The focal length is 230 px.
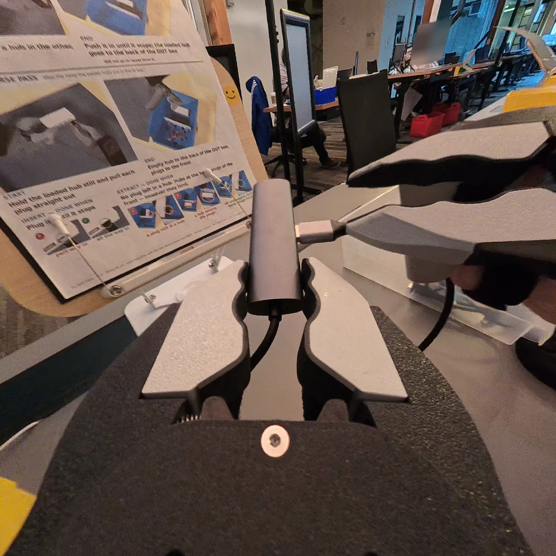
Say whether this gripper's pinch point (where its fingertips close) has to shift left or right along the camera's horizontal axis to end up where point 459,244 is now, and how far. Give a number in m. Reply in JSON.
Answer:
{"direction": "right", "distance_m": 0.078}

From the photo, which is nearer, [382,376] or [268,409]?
[382,376]

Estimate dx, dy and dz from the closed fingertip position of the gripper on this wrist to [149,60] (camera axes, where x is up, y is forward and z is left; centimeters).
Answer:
(24.4, 12.7, 14.9)

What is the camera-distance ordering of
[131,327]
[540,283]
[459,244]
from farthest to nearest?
[131,327] > [540,283] > [459,244]

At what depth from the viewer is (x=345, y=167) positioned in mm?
3161

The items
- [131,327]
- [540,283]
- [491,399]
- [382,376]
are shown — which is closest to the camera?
[382,376]

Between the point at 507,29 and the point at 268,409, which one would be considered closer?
the point at 268,409

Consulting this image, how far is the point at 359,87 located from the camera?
1149 millimetres

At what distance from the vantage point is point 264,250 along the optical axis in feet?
0.429

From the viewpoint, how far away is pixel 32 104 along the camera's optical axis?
0.221 m

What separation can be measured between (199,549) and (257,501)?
1.0 cm

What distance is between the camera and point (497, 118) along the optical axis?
0.124 m

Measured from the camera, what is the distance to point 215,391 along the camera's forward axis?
0.066 meters

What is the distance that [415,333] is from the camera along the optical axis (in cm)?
33.6

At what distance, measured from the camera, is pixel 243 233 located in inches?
13.83

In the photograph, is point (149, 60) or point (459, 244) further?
point (149, 60)

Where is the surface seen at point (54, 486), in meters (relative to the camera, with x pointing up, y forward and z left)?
(-0.041, 0.045, 0.044)

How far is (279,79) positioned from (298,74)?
3.578ft

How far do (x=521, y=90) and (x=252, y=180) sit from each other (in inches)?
75.05

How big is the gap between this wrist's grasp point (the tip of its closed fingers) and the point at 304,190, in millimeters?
2749

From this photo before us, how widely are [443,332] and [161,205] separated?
42.1 cm

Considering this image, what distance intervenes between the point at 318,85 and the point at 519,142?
2503 mm

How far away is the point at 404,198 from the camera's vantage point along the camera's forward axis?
15.6 centimetres

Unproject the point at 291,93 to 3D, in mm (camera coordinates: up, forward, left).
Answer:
(588, 743, -42)

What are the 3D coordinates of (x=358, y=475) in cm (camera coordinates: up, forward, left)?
(-3.8, 4.5, -1.6)

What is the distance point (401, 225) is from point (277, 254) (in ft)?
0.204

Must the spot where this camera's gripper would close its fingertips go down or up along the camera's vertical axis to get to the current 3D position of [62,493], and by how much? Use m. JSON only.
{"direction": "down", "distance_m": 0.050}
